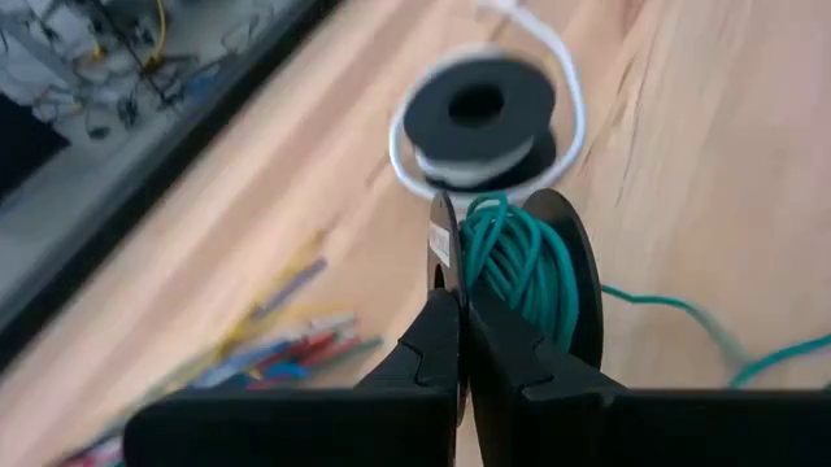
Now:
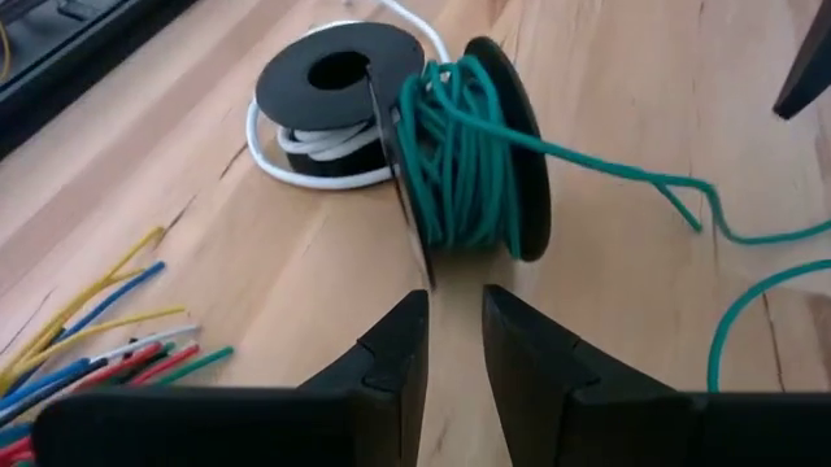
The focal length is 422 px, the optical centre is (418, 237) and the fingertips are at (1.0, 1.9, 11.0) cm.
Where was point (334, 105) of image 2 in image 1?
[468, 141]
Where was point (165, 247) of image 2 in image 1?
[326, 246]
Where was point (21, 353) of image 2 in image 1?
[230, 325]
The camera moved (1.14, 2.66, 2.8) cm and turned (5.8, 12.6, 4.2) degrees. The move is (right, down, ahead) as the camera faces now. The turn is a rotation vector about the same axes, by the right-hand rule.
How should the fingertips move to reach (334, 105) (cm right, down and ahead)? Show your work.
In image 1: (468, 141)
Lens distortion: small
With the camera's turn undone = (468, 141) rotated by (-5.8, -12.6, -4.2) degrees = (369, 185)
Parallax in y = 185 - 105 = 80 px
Pixels from centre = 185 - 237 = -52 px
Depth = (focal length × move down - pixels from centre × move ahead) / parallax = (422 × 2.66 - (-52) × 2.8) / 80 = (1122.52 - (-145.6)) / 80 = 1268.12 / 80 = 15.9 cm
Right of the camera = (x - centre x) × depth / focal length = (334 - 418) × 15.9 / 422 = -3.2 cm
Down from the camera = (y - centre y) × depth / focal length = (105 - 237) × 15.9 / 422 = -5.0 cm
Offset = (right, down, depth) - fingertips = (-3.2, -5.0, 15.9) - (1.0, 1.9, 11.0) = (-4.2, -6.9, 4.9) cm
Between the fingers? no
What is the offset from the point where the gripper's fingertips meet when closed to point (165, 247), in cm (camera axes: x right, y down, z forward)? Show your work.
In image 1: (326, 246)
Lens distortion: small
With the camera's turn undone = (326, 246) rotated by (-5.8, -12.6, -4.2) degrees = (224, 302)
Parallax in x = 224 - 165 = 59 px
Pixels from centre = 224 - 418 = -194 px
Depth = (focal length × move right - pixels from centre × move ahead) / parallax = (422 × 1.14 - (-194) × 2.8) / 59 = (481.08 - (-543.2)) / 59 = 1024.28 / 59 = 17.4 cm
Right of the camera = (x - centre x) × depth / focal length = (165 - 418) × 17.4 / 422 = -10.4 cm
Down from the camera = (y - centre y) × depth / focal length = (247 - 237) × 17.4 / 422 = 0.4 cm
Offset = (right, down, depth) - fingertips = (-10.4, 0.4, 17.4) - (1.0, 1.9, 11.0) = (-11.4, -1.5, 6.4) cm
Between the fingers? no
